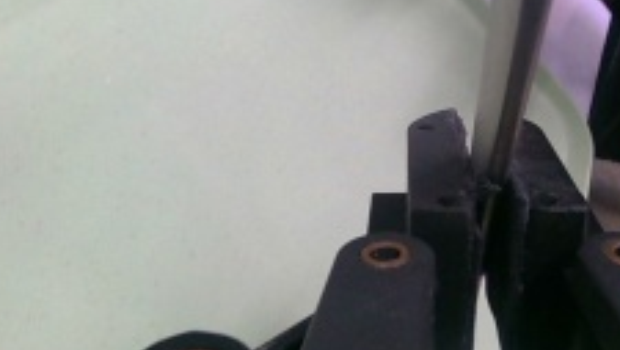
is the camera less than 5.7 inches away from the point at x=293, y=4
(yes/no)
no
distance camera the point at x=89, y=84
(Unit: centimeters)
20.3 centimeters
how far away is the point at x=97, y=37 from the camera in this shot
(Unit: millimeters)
211 millimeters
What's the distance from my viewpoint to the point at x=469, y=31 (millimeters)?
354 millimeters
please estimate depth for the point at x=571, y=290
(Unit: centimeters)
7.3 centimeters
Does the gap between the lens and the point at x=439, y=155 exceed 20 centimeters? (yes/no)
no
